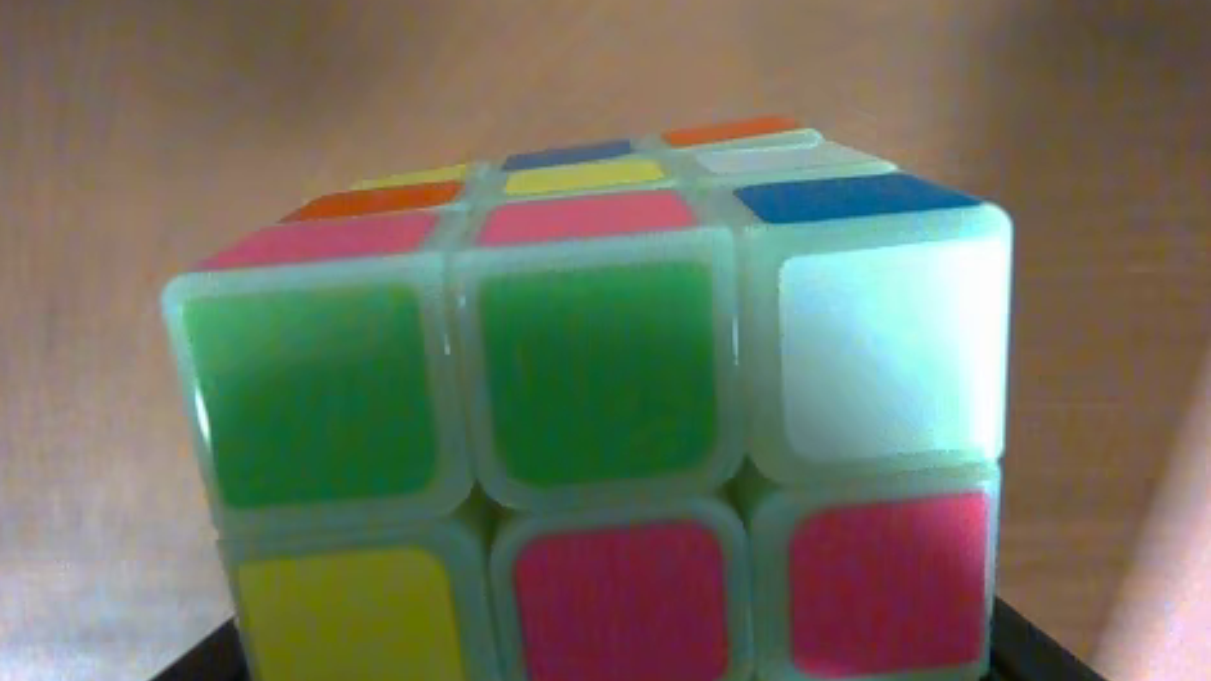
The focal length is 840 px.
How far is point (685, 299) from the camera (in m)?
0.056
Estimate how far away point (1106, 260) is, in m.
0.206
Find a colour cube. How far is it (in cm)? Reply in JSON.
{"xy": [592, 376], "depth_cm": 5.7}
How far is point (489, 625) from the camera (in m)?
0.062
